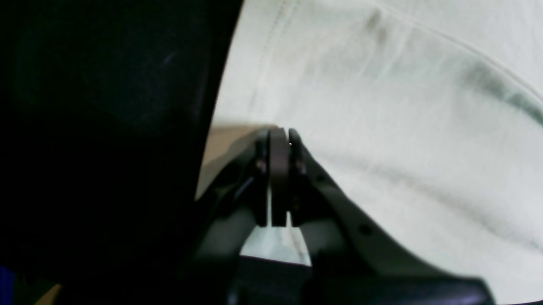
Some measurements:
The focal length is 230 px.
> Where along the depth axis is the spot at pixel (393, 103), counting from the camera? Round it.
5 in
> How far from the camera would you say the spot at pixel (337, 127) is? Round it.
5 in
> Estimate depth: the spot at pixel (427, 68). Round it.
5 in
> what is distance of the spot at pixel (362, 54) to the camera
Round it.
5 in
> What is the true 3D distance from the spot at pixel (98, 71) to the spot at pixel (393, 103)? Round it.
6 in
> What's the range from the camera to the spot at pixel (467, 97)? Round it.
5 in
